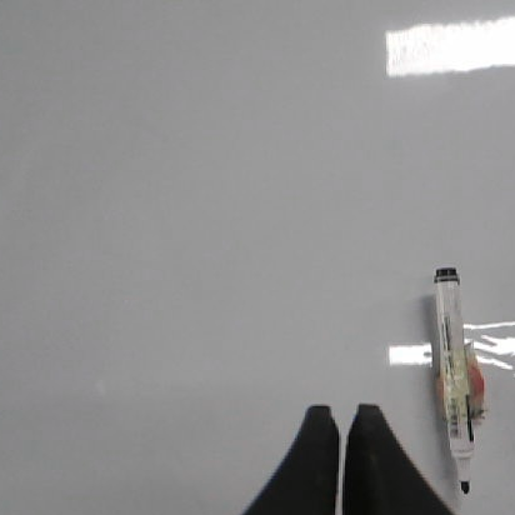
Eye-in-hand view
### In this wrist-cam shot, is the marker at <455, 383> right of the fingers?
Yep

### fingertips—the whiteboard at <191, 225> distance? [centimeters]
32.5 cm

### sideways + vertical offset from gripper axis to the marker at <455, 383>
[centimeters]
Right 7.2 cm, down 12.1 cm

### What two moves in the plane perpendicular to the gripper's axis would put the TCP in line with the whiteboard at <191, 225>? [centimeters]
Left 9.8 cm, down 4.3 cm

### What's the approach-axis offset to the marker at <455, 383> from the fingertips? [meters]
0.229 m

